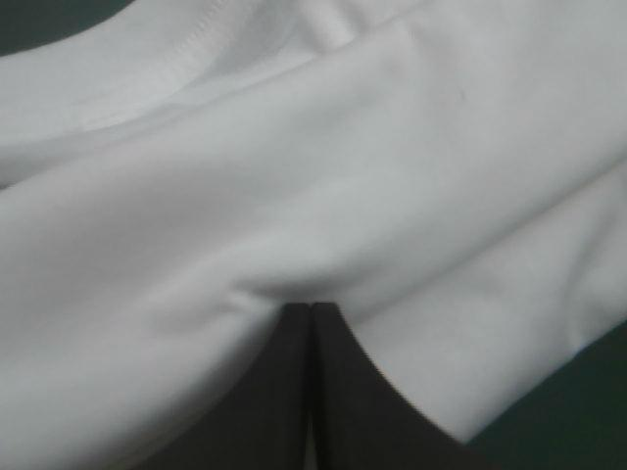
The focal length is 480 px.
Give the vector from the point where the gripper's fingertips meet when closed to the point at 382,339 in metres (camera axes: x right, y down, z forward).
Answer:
(0.019, 0.005, 0.019)

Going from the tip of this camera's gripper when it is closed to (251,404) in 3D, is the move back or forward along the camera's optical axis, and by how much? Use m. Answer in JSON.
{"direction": "back", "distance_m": 0.046}

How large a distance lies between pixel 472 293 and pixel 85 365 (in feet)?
0.353

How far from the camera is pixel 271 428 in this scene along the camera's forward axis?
68 millimetres

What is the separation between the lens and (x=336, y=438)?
0.216 feet

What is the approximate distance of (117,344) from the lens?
116mm

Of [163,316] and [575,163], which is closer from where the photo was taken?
[163,316]

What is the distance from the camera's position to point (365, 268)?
13.6 cm

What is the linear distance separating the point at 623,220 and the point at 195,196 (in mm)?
140

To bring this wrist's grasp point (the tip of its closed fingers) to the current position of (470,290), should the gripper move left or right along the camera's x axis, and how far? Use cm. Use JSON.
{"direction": "right", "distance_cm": 4.8}

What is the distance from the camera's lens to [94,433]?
0.109 meters

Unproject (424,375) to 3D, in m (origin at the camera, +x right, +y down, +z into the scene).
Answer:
(0.033, 0.047, 0.138)

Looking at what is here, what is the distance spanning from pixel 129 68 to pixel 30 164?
0.127 ft

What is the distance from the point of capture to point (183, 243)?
0.411 ft

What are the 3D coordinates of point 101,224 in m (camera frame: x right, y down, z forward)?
(-0.051, 0.003, 0.120)

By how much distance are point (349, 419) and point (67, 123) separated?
0.106 meters

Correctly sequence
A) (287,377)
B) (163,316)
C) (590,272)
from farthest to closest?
(590,272)
(163,316)
(287,377)

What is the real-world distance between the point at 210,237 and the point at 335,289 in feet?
0.121

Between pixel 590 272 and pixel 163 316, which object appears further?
pixel 590 272

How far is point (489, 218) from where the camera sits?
0.494 ft

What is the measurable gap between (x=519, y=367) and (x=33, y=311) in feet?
0.434

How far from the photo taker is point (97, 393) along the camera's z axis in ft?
0.362

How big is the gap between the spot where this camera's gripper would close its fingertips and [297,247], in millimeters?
25

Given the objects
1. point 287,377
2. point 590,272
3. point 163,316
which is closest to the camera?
point 287,377

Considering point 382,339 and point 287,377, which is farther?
point 382,339

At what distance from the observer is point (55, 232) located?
0.117 metres

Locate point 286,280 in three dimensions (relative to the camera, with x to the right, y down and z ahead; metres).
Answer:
(-0.006, 0.019, 0.128)
